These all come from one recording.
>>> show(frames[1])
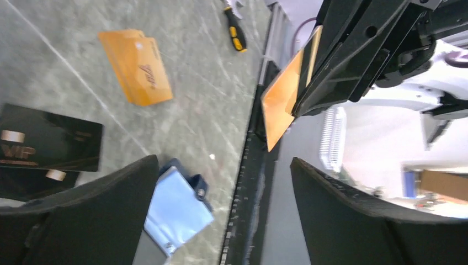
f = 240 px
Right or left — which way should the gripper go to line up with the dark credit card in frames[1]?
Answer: left
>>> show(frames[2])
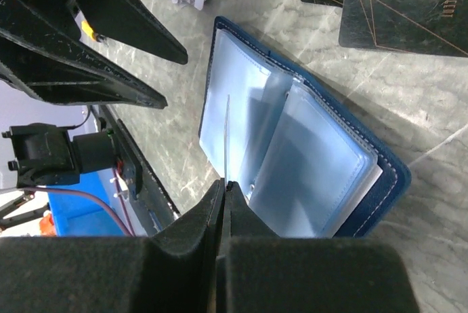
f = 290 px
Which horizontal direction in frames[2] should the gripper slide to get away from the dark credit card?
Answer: left
